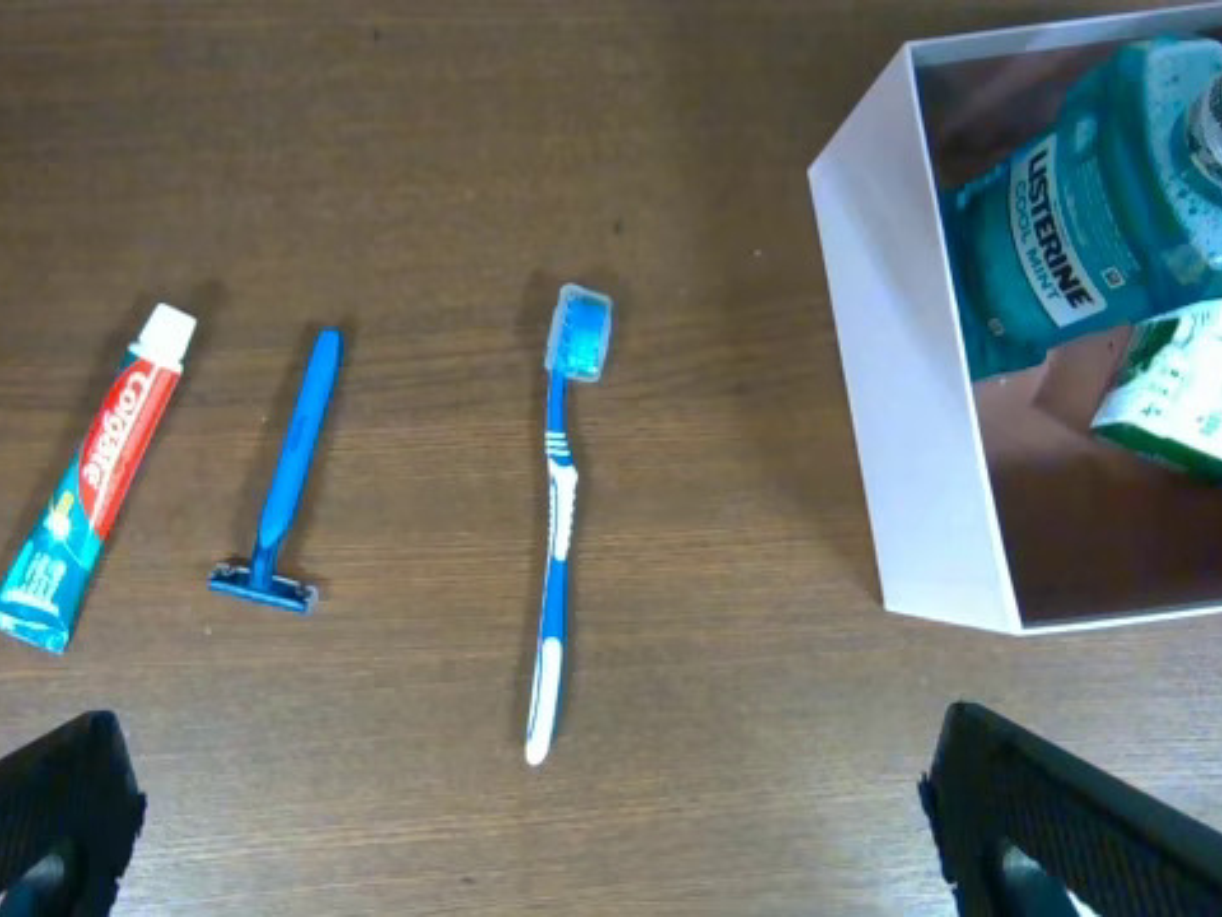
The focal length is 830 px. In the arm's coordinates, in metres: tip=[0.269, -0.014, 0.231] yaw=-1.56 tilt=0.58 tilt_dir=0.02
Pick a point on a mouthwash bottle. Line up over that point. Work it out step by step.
Mouthwash bottle: at (1116, 227)
Going straight down, the gripper lands at: (537, 620)
Error right in the picture ≈ 0.159 m
Error up in the picture ≈ 0.115 m
Picture right, in the arm's axes = (cos(yaw), sin(yaw)) = (cos(-1.56), sin(-1.56)) = (0.011, -1.000)
Picture up, in the arm's axes = (-sin(yaw), cos(yaw)) = (1.000, 0.011)
Move = error right · picture right + error up · picture up = 0.159 · (0.011, -1.000) + 0.115 · (1.000, 0.011) = (0.117, -0.158) m
Target = tip + move = (0.269, -0.014) + (0.117, -0.158) = (0.386, -0.172) m
Distance to move = √(0.117² + (-0.158)²) = 0.197 m
Lined up already (within 0.02 m)? 0.197 ≥ 0.02, so no
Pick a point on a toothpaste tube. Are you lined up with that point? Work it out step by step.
Toothpaste tube: at (31, 610)
Going straight down, the gripper lands at: (537, 620)
Error right in the picture ≈ -0.197 m
Error up in the picture ≈ 0.003 m
Picture right, in the arm's axes = (cos(yaw), sin(yaw)) = (cos(-1.56), sin(-1.56)) = (0.011, -1.000)
Picture up, in the arm's axes = (-sin(yaw), cos(yaw)) = (1.000, 0.011)
Move = error right · picture right + error up · picture up = -0.197 · (0.011, -1.000) + 0.003 · (1.000, 0.011) = (0.001, 0.197) m
Target = tip + move = (0.269, -0.014) + (0.001, 0.197) = (0.270, 0.183) m
Distance to move = √(0.001² + 0.197²) = 0.197 m
Lined up (within 0.02 m)? 0.197 ≥ 0.02, so no
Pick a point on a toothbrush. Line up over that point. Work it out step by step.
Toothbrush: at (579, 332)
Going straight down, the gripper lands at: (537, 620)
Error right in the picture ≈ 0.016 m
Error up in the picture ≈ 0.115 m
Picture right, in the arm's axes = (cos(yaw), sin(yaw)) = (cos(-1.56), sin(-1.56)) = (0.011, -1.000)
Picture up, in the arm's axes = (-sin(yaw), cos(yaw)) = (1.000, 0.011)
Move = error right · picture right + error up · picture up = 0.016 · (0.011, -1.000) + 0.115 · (1.000, 0.011) = (0.115, -0.015) m
Target = tip + move = (0.269, -0.014) + (0.115, -0.015) = (0.384, -0.029) m
Distance to move = √(0.115² + (-0.015)²) = 0.116 m
Lined up already (within 0.02 m)? 0.116 ≥ 0.02, so no
